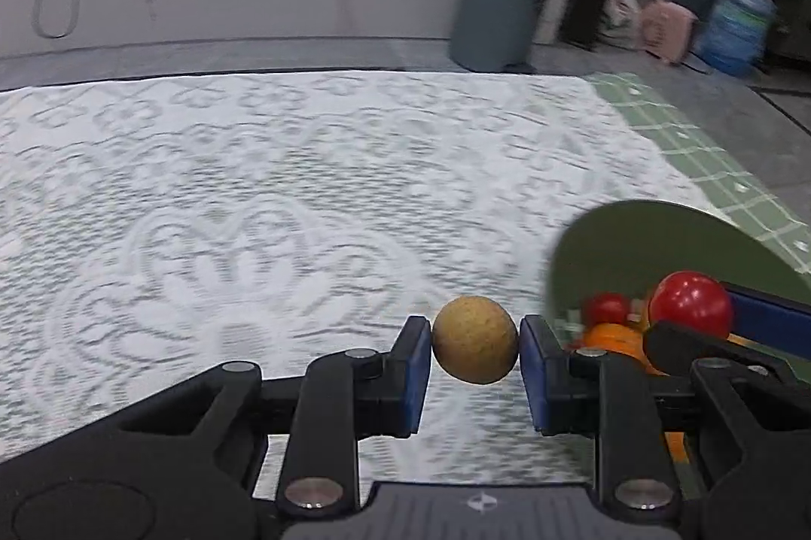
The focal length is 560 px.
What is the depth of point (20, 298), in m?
0.25
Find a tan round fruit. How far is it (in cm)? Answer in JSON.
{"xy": [471, 330], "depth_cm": 14.2}
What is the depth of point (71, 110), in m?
0.40
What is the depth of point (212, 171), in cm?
38.8
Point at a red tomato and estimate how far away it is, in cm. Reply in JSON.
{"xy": [689, 299], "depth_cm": 17.8}
